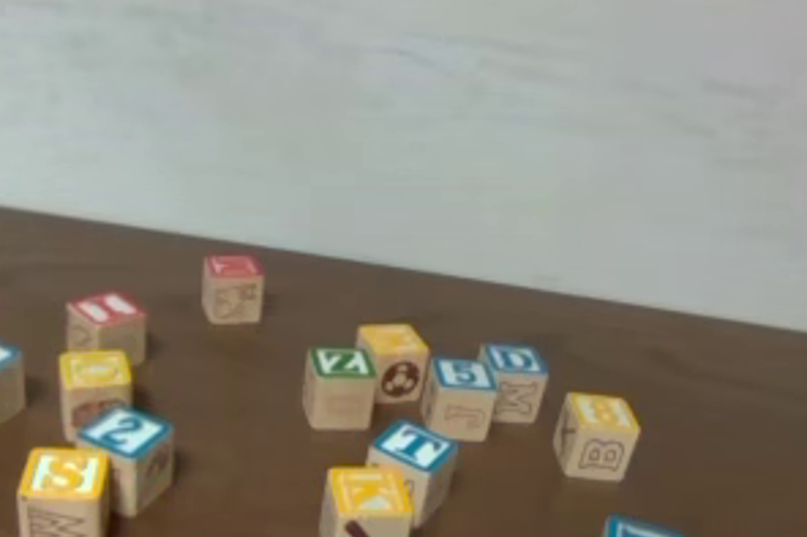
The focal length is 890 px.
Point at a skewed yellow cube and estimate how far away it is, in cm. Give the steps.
Location: (61, 500)
Edge pixels: (20, 502), (104, 502)
Span in the image = 104 - 20 = 84 px
Real span ~ 3.0 cm
Distance = focal length * real span / span in the image = 890 * 3.0 / 84 = 31.8 cm
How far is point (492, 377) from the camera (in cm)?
44.0
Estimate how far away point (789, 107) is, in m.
0.551
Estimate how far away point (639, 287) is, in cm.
61.9
